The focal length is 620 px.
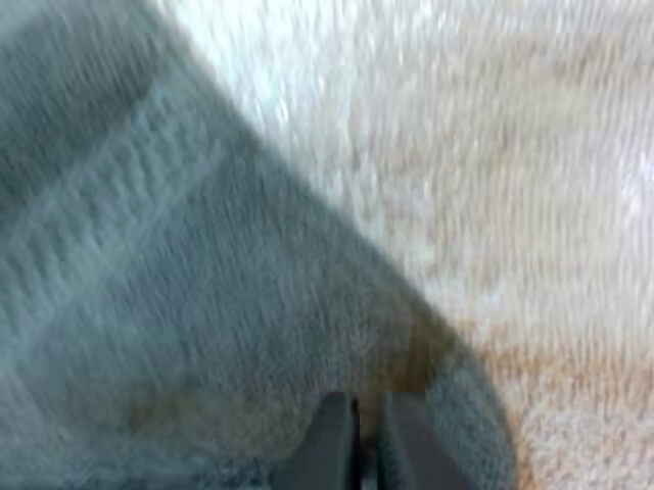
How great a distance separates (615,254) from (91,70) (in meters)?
0.138

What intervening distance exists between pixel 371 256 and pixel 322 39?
56 millimetres

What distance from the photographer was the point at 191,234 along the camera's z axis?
0.149 metres

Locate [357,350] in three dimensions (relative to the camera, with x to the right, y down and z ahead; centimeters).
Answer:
(0.5, 2.3, 15.0)

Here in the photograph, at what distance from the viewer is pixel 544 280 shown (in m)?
0.163

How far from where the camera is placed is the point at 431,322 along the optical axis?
15.0 centimetres

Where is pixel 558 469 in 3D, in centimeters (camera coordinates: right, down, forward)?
(5.5, 5.2, 15.3)

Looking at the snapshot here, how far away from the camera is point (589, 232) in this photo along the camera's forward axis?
0.162 meters

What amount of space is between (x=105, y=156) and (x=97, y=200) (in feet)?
0.035

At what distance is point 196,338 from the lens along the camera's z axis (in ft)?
0.492

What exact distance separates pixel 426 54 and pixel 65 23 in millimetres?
86

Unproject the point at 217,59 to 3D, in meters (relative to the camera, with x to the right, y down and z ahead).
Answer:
(-0.029, -0.048, 0.154)

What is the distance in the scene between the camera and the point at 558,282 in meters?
0.163

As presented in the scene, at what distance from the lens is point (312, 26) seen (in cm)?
15.7

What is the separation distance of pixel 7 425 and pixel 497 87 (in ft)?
0.480

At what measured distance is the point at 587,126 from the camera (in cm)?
16.0

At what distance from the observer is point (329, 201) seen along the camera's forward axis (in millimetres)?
154

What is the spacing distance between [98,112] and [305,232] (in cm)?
5.7
